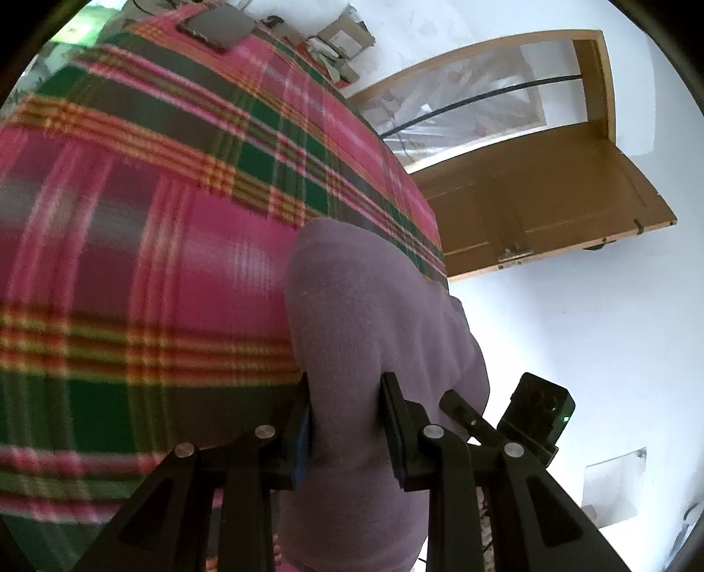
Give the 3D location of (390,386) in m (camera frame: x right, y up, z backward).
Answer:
(0.018, -0.032, -0.109)

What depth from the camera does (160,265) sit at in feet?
0.411

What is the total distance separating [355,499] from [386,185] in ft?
1.521

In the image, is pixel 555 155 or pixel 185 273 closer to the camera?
pixel 185 273

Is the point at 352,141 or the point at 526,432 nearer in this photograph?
the point at 526,432

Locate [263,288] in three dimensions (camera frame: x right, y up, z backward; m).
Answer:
(-0.060, 0.015, -0.186)

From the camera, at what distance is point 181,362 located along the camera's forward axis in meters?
0.126

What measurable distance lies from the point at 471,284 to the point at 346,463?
156.1cm

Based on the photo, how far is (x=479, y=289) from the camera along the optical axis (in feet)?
4.682

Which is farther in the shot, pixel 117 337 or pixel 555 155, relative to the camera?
pixel 555 155

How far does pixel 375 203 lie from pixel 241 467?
0.384m

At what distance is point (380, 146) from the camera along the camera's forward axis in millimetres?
478

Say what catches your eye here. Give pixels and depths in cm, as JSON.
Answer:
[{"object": "plaid blanket", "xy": [145, 246], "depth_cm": 11.8}]

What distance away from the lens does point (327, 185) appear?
0.282m

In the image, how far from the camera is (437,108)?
1309mm

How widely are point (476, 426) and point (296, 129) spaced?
0.354 metres

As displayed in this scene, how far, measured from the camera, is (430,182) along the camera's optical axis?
1.659 meters

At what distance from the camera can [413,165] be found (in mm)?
1808
